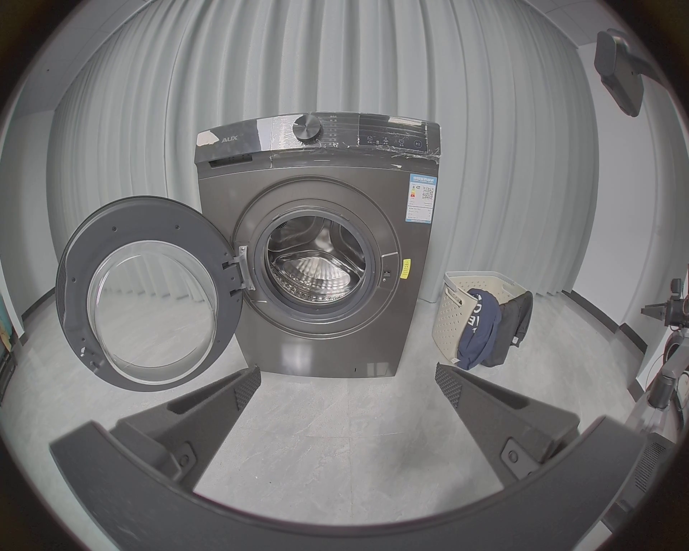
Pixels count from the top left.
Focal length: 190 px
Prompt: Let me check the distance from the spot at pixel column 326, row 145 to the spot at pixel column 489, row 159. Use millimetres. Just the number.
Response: 1003

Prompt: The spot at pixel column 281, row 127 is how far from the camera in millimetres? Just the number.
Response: 325

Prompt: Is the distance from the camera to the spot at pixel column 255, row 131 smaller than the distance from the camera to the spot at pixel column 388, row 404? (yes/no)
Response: yes

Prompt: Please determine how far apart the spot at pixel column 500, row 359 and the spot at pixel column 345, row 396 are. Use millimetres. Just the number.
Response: 657

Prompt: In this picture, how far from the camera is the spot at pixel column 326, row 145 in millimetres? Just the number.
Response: 338

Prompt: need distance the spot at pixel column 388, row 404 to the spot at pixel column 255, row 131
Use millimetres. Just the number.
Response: 897

